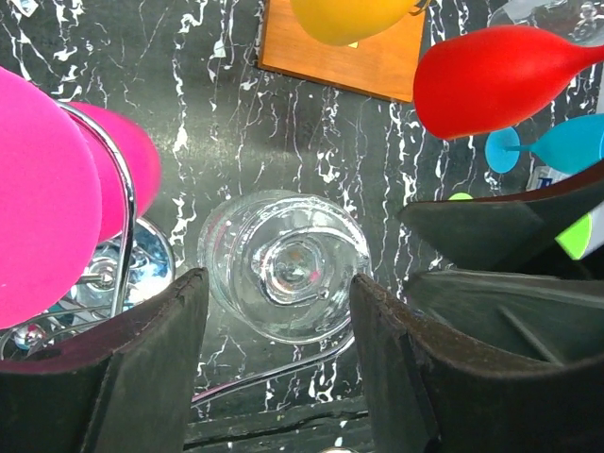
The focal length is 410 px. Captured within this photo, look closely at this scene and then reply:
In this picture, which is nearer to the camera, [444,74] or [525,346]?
[525,346]

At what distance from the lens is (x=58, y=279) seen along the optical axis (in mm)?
114

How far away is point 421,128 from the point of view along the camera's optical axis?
586 millimetres

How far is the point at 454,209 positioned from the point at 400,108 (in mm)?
364

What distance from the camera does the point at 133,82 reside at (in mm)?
421

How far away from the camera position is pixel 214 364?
1.639 feet

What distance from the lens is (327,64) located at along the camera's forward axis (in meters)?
0.492

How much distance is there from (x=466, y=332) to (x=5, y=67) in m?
0.448

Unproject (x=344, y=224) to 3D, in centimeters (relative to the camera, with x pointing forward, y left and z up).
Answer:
(16.3, -1.7, 0.1)

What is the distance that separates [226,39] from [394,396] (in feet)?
1.491

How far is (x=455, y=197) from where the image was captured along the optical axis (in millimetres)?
628

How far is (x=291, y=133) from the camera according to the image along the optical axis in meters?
0.503

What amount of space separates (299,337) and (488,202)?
14.7 cm

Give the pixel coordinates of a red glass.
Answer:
[505, 76]

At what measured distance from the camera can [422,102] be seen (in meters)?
0.345

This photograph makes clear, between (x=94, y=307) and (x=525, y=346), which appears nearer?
(x=525, y=346)

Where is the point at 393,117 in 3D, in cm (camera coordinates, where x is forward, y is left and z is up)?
(56.3, -12.3, 14.8)

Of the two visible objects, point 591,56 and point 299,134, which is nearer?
point 591,56

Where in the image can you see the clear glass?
[291, 269]
